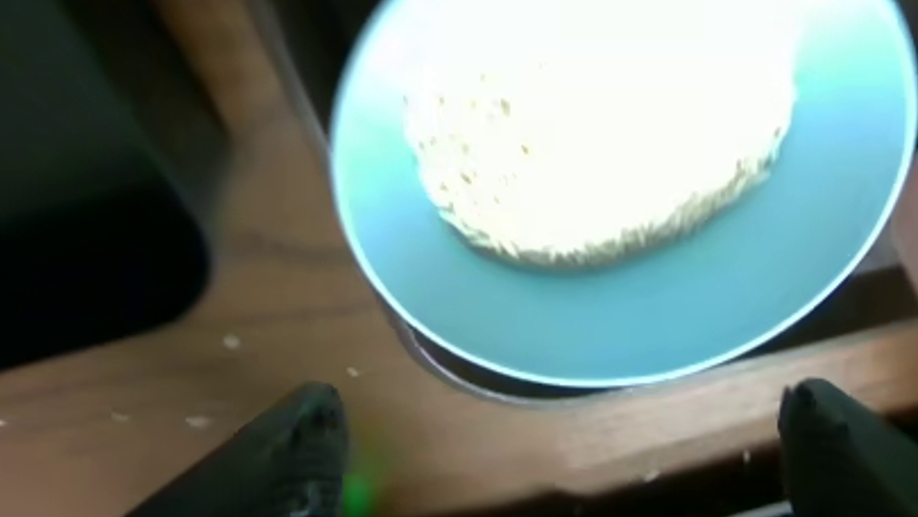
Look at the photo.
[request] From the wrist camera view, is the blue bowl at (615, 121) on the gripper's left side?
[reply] no
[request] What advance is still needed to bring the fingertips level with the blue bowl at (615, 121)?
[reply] 9.7 cm
